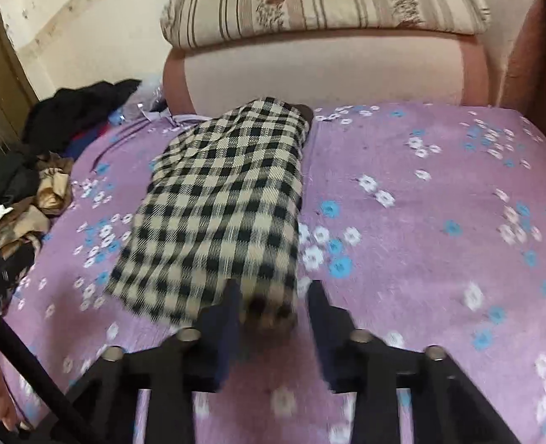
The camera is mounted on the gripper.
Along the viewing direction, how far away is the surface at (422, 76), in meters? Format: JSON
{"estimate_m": 0.40}
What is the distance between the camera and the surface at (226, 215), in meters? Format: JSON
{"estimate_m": 0.25}
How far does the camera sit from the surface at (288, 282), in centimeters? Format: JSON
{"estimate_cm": 22}
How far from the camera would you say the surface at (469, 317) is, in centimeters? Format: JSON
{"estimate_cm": 18}
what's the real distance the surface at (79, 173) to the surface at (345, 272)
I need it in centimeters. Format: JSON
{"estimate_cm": 62}
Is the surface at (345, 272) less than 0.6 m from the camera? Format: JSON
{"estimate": true}
